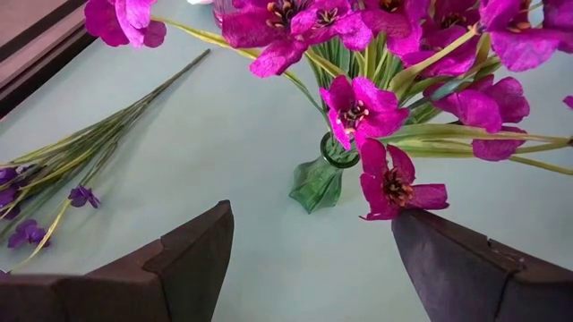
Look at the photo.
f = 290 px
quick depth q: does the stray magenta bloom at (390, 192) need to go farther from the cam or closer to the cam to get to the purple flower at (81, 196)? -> Farther
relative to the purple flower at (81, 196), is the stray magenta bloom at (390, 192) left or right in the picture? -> Right
